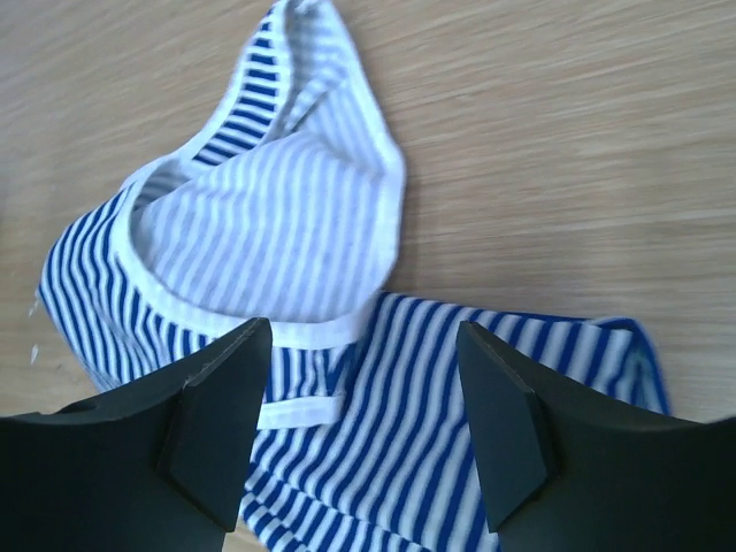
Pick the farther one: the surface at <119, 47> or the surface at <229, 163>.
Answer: The surface at <119, 47>.
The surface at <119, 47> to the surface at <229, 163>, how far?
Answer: Around 0.256m.
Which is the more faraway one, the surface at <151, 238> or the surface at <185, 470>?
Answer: The surface at <151, 238>.
